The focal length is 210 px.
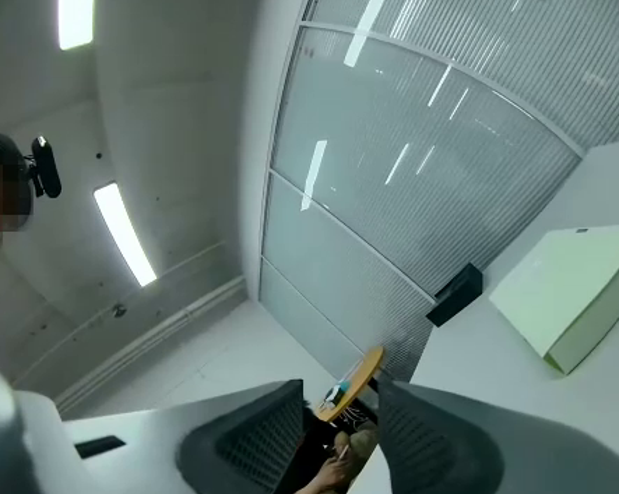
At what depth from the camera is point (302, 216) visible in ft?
5.340

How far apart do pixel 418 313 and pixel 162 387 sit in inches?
120.68

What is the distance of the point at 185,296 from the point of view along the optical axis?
9.401ft

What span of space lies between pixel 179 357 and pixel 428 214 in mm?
3169

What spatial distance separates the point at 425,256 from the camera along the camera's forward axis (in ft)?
3.400

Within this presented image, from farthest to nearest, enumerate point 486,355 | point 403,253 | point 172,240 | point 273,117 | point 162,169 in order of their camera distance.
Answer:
point 172,240 > point 162,169 > point 273,117 > point 403,253 > point 486,355

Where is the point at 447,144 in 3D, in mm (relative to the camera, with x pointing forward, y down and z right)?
(760, -466, 578)

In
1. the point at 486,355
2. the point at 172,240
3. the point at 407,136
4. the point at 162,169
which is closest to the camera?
the point at 486,355

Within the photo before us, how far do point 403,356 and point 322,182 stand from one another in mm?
1462

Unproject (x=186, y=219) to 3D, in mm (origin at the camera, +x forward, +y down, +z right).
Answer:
(2538, -363, -1545)

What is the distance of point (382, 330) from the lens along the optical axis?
4.879ft

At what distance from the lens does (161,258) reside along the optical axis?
2528mm

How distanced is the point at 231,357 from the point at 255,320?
59.4cm

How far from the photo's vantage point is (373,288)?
1391 mm

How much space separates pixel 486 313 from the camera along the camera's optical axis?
0.456 meters

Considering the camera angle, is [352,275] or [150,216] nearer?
[352,275]

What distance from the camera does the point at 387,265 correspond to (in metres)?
1.240

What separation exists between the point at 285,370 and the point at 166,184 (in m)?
2.567

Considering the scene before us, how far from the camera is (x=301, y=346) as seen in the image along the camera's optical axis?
2.605 metres

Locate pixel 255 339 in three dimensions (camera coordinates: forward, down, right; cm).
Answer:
(263.6, 121.5, -75.2)

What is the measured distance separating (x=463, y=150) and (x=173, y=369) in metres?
3.491

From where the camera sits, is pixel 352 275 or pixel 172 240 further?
pixel 172 240

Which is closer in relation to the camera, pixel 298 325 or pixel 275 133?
pixel 275 133
